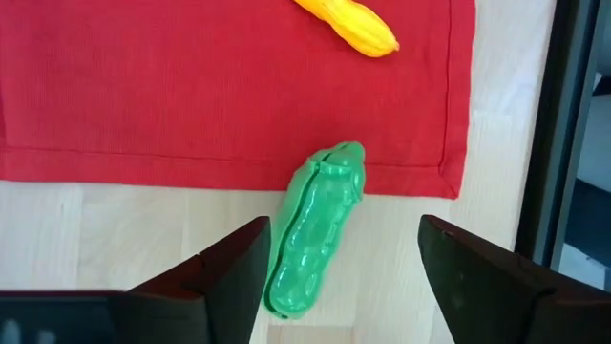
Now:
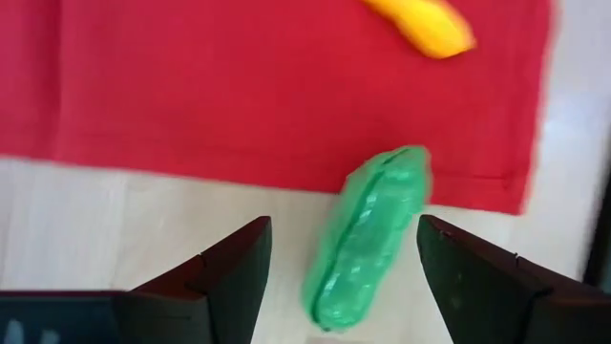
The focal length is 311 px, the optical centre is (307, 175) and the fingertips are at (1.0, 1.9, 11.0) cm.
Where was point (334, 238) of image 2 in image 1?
[281, 232]
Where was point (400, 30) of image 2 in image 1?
[335, 29]
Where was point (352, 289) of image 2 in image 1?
[302, 277]
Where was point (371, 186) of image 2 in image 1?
[310, 183]
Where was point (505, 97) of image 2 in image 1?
[437, 91]
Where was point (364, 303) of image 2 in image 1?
[313, 289]
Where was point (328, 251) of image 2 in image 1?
[277, 244]
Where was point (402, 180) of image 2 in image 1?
[341, 174]
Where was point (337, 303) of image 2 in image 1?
[289, 291]
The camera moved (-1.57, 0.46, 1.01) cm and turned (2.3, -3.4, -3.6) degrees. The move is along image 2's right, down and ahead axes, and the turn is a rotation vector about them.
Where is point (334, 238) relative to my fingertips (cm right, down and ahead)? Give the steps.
Match in image 1: (281, 232)
Lens distortion: small
Corrected for the turn = (281, 232) rotated by (-2.3, 3.4, 3.6) degrees = (295, 244)
Parallax in x = 295 - 334 = -39 px
Pixels from centre = 295 - 307 = -12 px
Depth = (focal length · move right - pixels from centre · move ahead) / parallax = (311 · (-1.57) - (-12) · 1.01) / (-39) = (-488.27 - (-12.12)) / (-39) = -476.15 / (-39) = 12.2 cm
Right of the camera = (x - centre x) · depth / focal length = (334 - 307) · 12.2 / 311 = 1.1 cm
Down from the camera = (y - centre y) · depth / focal length = (238 - 175) · 12.2 / 311 = 2.5 cm
Offset = (right, down, depth) - fingertips = (1.1, 2.5, 12.2) - (1.0, 1.9, 11.0) = (0.1, 0.6, 1.2) cm
Between the fingers? maybe
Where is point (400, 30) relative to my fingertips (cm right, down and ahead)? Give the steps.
Match in image 1: (335, 29)
Lens distortion: small
Corrected for the turn = (335, 29) rotated by (-2.3, 3.4, 3.6) degrees = (362, 45)
Parallax in x = 362 - 400 = -38 px
Pixels from centre = 362 - 307 = 55 px
Depth = (focal length · move right - pixels from centre · move ahead) / parallax = (311 · (-1.57) - 55 · 1.01) / (-38) = (-488.27 - 55.55) / (-38) = -543.82 / (-38) = 14.3 cm
Right of the camera = (x - centre x) · depth / focal length = (400 - 307) · 14.3 / 311 = 4.3 cm
Down from the camera = (y - centre y) · depth / focal length = (30 - 175) · 14.3 / 311 = -6.7 cm
Offset = (right, down, depth) - fingertips = (4.3, -6.7, 14.3) - (1.0, 1.9, 11.0) = (3.3, -8.6, 3.3) cm
Between the fingers? no
